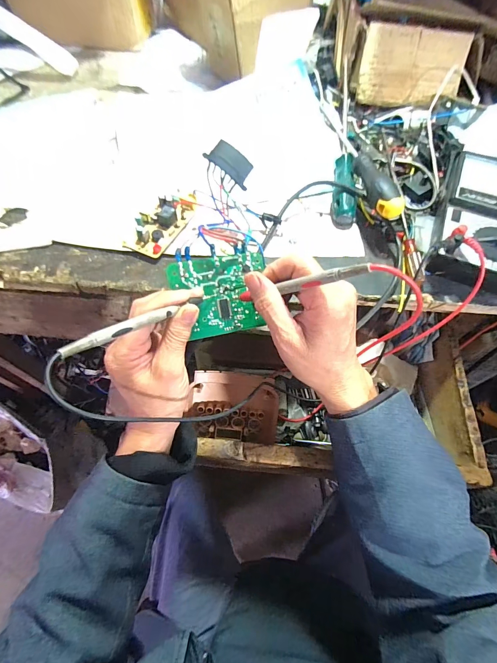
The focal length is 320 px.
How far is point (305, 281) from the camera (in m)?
0.24
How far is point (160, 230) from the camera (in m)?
0.36
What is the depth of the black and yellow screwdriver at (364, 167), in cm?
38.9
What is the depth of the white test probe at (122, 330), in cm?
25.7
